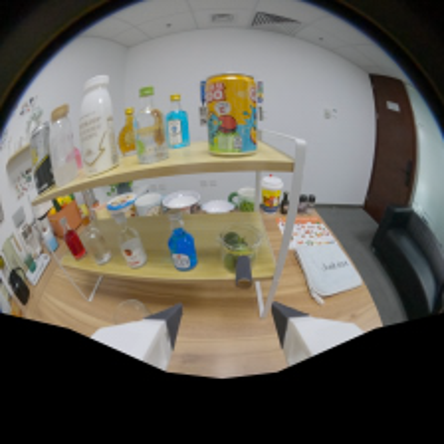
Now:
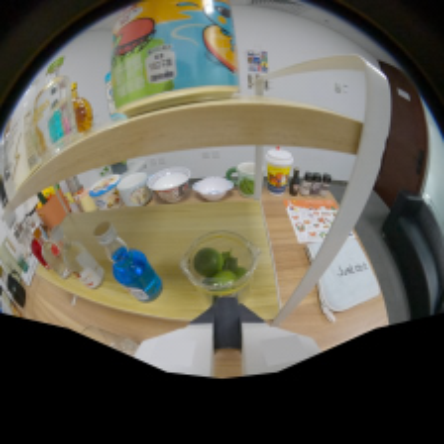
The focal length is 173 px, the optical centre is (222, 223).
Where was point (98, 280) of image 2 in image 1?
[143, 259]
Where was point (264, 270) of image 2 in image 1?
[264, 250]
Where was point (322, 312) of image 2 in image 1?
[311, 297]
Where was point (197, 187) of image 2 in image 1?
[204, 207]
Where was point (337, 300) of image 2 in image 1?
[324, 287]
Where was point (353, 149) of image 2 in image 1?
[293, 171]
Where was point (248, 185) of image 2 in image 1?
[247, 206]
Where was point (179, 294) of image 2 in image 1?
[209, 264]
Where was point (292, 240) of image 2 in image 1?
[283, 247]
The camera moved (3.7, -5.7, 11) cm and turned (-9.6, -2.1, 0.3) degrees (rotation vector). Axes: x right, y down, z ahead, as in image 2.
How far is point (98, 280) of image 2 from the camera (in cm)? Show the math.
Match in image 1: (143, 259)
Lens distortion: too large to triangulate
Depth by eye ≈ 17.4 cm
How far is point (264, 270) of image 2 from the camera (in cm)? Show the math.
Match in image 1: (264, 250)
Lens distortion: small
Without the rotation = (264, 250) rotated by (9.6, 2.1, -0.3) degrees = (270, 221)
Parallax in y = 221 - 270 = -49 px
Pixels from centre = 221 - 223 = -2 px
Depth = (focal length · move down - pixels from centre · move ahead) / parallax = (173 · (-5.7) - (-2) · 11) / (-49) = (-986.1 - (-22)) / (-49) = -964.1 / (-49) = 19.7 cm
